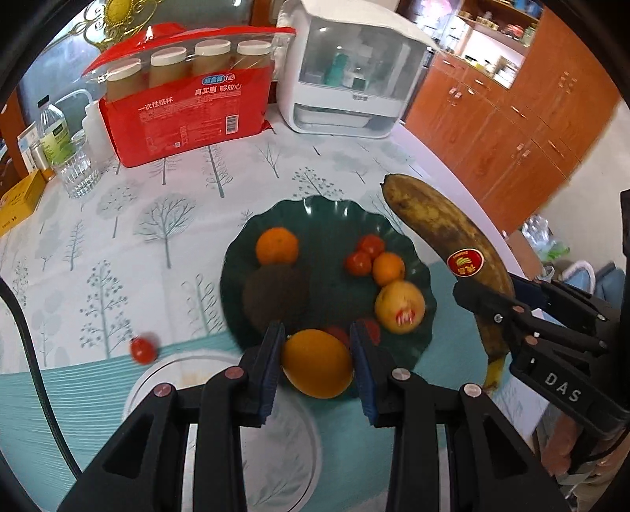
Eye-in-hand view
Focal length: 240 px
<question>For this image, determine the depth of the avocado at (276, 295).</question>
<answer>I'd say 19.8 cm.</answer>
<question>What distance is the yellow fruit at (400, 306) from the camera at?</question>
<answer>I'd say 21.9 cm.</answer>
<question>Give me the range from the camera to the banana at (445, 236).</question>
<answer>13.1 cm from the camera.</answer>
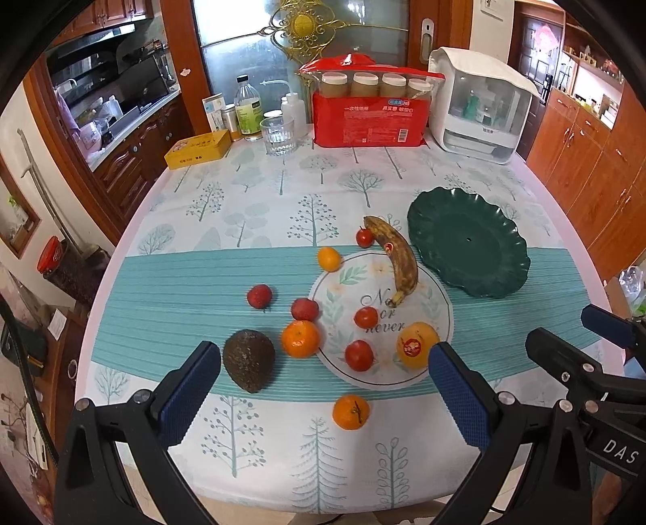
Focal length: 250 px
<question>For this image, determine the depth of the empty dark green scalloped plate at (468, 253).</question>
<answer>I'd say 35.8 cm.</answer>
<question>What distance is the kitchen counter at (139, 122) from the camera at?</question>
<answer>I'd say 107.5 cm.</answer>
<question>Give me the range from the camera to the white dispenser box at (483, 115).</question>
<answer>43.4 cm from the camera.</answer>
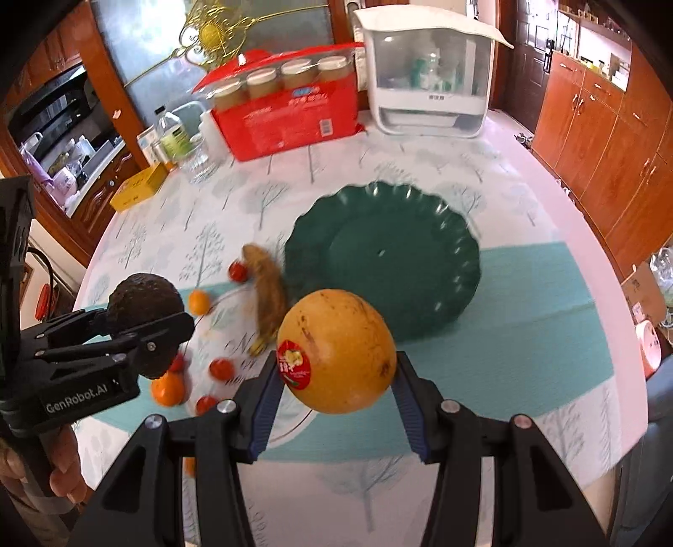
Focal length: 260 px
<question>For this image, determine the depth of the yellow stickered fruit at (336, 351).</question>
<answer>I'd say 8.9 cm.</answer>
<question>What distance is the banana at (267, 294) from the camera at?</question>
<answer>I'd say 28.1 cm.</answer>
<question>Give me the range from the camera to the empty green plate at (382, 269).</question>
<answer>30.5 cm from the camera.</answer>
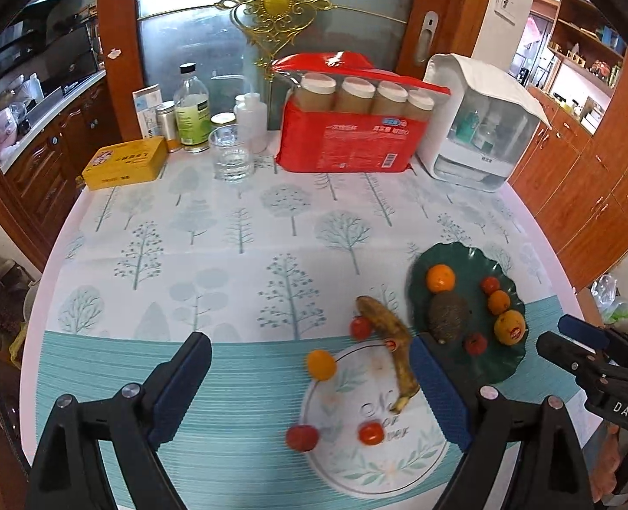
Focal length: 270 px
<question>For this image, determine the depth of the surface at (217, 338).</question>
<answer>I'd say 29.8 cm.</answer>
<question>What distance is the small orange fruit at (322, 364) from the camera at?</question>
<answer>I'd say 27.3 cm.</answer>
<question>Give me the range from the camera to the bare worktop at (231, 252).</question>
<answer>37.4 cm from the camera.</answer>
